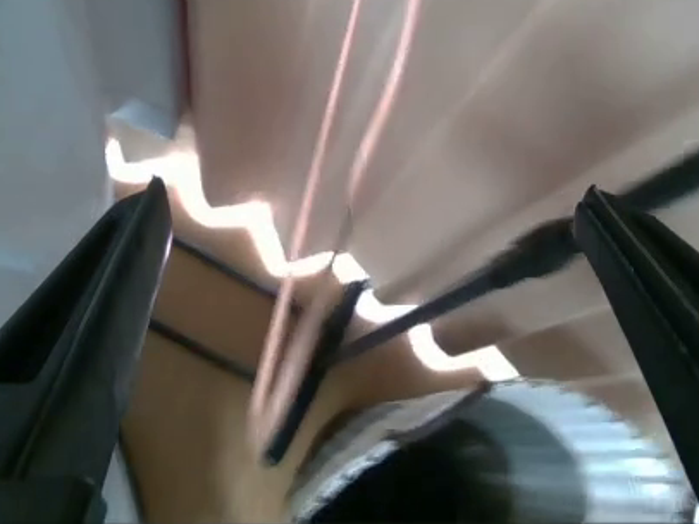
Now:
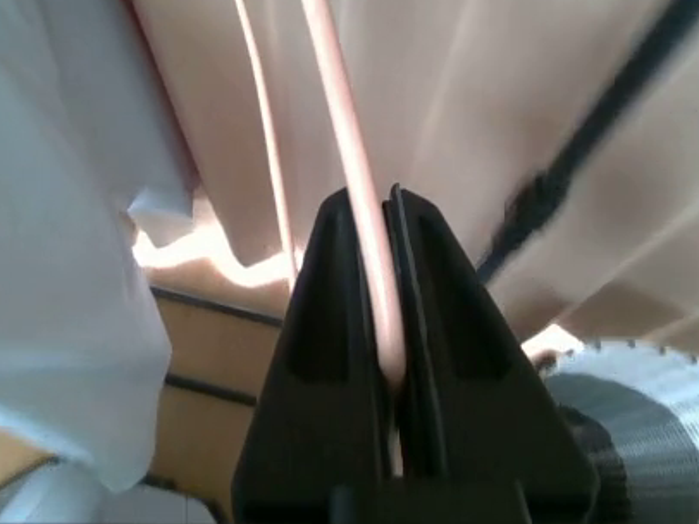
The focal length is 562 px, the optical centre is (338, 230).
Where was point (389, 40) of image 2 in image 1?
[438, 33]
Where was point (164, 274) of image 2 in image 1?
[126, 190]
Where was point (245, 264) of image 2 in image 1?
[211, 203]
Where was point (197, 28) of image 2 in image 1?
out of view
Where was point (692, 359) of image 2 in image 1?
[614, 417]
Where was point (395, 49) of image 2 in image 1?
[440, 44]
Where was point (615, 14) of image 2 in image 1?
[666, 81]
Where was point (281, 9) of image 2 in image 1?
out of view
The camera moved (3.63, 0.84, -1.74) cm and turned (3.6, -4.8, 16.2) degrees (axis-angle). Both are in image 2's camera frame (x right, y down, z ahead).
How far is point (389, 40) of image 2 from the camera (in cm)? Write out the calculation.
In image 1: (438, 33)
Lens distortion: small
With the camera's turn undone = (438, 33) rotated by (-3.6, 4.8, -16.2) degrees = (430, 43)
Parallax in x = 430 - 389 = 41 px
Pixels from centre = 430 - 338 = 92 px
Depth = (focal length · move right - pixels from centre · move ahead) / parallax = (562 · 3.63 - 92 · (-1.74)) / 41 = (2040.06 - (-160.08)) / 41 = 2200.14 / 41 = 53.7 cm
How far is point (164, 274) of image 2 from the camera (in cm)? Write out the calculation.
In image 1: (126, 190)
Lens distortion: small
With the camera's turn undone = (126, 190) rotated by (-3.6, 4.8, -16.2) degrees = (180, 278)
Parallax in x = 180 - 164 = 16 px
Pixels from centre = 180 - 338 = -158 px
Depth = (focal length · move right - pixels from centre · move ahead) / parallax = (562 · 3.63 - (-158) · (-1.74)) / 16 = (2040.06 - 274.92) / 16 = 1765.14 / 16 = 110.3 cm
